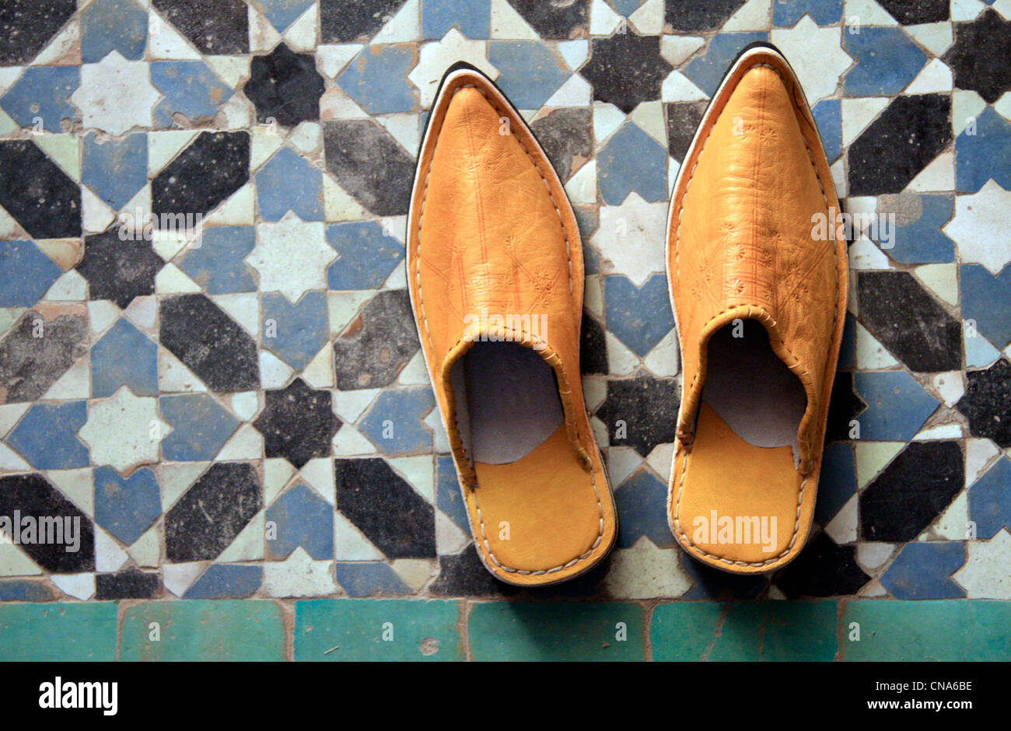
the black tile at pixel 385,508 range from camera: 45 centimetres
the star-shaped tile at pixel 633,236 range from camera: 44 centimetres
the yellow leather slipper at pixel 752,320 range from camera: 41 centimetres
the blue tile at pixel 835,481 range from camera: 44 centimetres
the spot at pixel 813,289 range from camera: 40 centimetres
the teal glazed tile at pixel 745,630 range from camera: 44 centimetres
